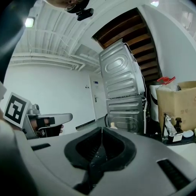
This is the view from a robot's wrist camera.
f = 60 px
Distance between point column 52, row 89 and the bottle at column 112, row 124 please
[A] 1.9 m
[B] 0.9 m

A

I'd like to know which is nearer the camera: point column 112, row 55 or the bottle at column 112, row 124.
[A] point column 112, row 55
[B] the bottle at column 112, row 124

B

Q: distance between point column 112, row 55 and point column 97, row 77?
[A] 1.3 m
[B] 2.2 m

B

